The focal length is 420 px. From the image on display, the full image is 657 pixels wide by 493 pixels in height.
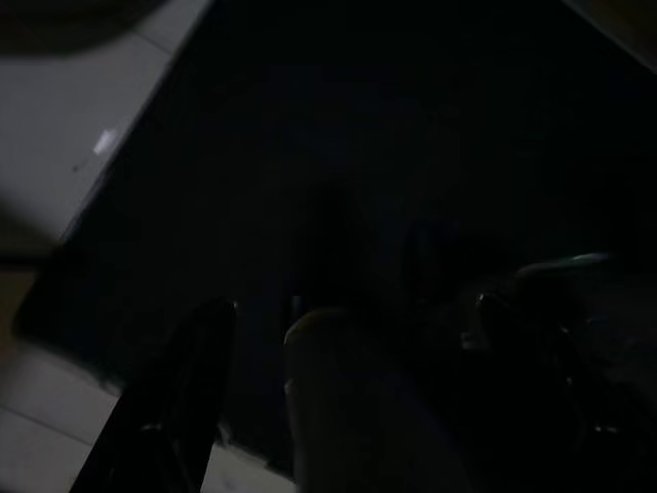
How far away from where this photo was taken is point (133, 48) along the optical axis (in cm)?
59.8

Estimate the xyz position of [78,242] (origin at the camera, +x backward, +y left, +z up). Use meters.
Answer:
(-0.606, 0.369, 0.004)

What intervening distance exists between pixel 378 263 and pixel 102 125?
0.451m

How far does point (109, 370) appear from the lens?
2.017 ft

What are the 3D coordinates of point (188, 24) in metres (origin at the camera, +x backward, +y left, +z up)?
(-0.606, 0.209, 0.323)

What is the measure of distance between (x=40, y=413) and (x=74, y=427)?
2.03 inches

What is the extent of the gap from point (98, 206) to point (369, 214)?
0.399 m

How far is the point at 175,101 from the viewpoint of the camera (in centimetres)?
61.4

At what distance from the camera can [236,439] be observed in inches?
25.11

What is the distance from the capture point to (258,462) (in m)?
0.648

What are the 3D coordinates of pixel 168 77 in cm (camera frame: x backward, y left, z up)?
(-61.0, 23.9, 24.6)

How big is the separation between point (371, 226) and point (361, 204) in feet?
0.117

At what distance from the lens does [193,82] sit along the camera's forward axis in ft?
2.020

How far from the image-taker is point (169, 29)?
603mm

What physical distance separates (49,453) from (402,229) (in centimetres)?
62.8

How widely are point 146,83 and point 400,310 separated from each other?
50.7cm

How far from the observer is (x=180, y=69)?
2.005 feet

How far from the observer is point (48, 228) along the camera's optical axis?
0.596 m
